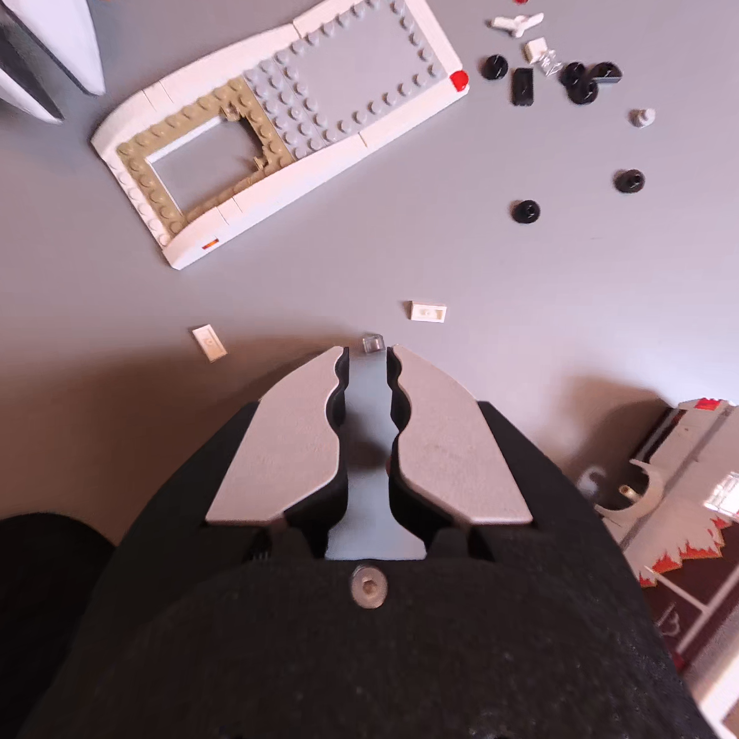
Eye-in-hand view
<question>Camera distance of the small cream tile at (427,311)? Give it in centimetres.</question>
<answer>14.9 cm, roughly.</answer>
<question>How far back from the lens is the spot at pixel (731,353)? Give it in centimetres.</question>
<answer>Maybe 15.7 cm.</answer>
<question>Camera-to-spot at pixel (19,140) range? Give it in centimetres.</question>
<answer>Estimated at 14.2 cm.</answer>
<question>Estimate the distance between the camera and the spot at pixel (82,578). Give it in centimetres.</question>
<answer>Looks like 13.2 cm.</answer>
